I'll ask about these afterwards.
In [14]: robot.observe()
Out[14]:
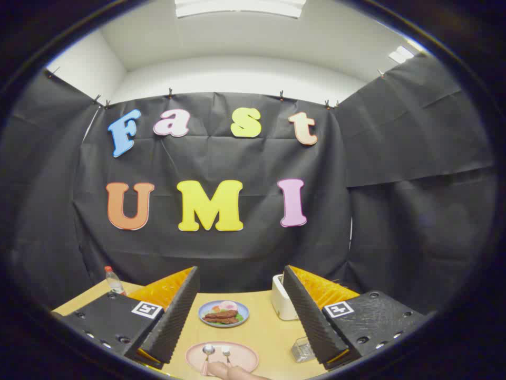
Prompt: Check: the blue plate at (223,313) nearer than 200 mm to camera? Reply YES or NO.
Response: NO

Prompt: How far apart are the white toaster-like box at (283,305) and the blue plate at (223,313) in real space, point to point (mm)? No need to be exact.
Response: The distance separating the white toaster-like box at (283,305) and the blue plate at (223,313) is roughly 235 mm.

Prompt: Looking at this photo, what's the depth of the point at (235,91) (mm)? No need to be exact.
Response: Along the camera's viewing axis, the point at (235,91) is 999 mm out.

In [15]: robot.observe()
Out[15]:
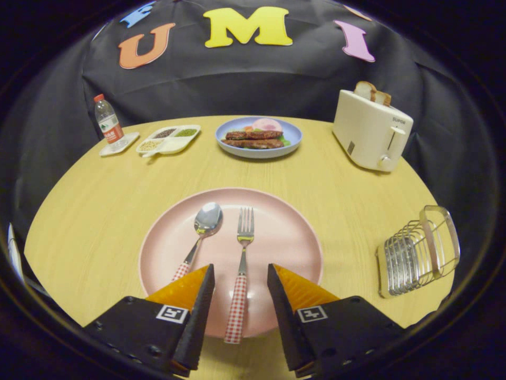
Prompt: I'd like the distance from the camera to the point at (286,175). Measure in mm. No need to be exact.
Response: The point at (286,175) has a depth from the camera of 298 mm.

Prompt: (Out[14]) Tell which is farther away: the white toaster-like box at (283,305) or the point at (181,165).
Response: Measured from the camera, the farther of the white toaster-like box at (283,305) and the point at (181,165) is the point at (181,165).

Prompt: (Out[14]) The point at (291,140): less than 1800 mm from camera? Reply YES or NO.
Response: YES

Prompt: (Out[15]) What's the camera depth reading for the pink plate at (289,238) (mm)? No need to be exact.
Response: The camera sees the pink plate at (289,238) at a depth of 192 mm.

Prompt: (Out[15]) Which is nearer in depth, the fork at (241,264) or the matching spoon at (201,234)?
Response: Of the fork at (241,264) and the matching spoon at (201,234), the shallower in depth is the fork.

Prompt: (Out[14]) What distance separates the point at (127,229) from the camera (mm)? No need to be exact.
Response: Measured from the camera, the point at (127,229) is 713 mm away.

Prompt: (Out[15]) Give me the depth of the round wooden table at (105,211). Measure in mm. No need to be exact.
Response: The scene depth at the round wooden table at (105,211) is 217 mm.

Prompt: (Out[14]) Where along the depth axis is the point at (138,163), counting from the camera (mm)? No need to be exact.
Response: Looking through the camera, the point at (138,163) is about 797 mm away.

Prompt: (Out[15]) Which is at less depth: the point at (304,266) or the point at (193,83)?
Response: Between the point at (304,266) and the point at (193,83), the one that comes first in depth is the point at (304,266).

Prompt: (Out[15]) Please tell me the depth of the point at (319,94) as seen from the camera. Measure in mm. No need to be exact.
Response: Along the camera's viewing axis, the point at (319,94) is 529 mm out.

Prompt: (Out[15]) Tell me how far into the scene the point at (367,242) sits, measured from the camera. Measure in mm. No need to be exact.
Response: The point at (367,242) sits 185 mm from the camera.

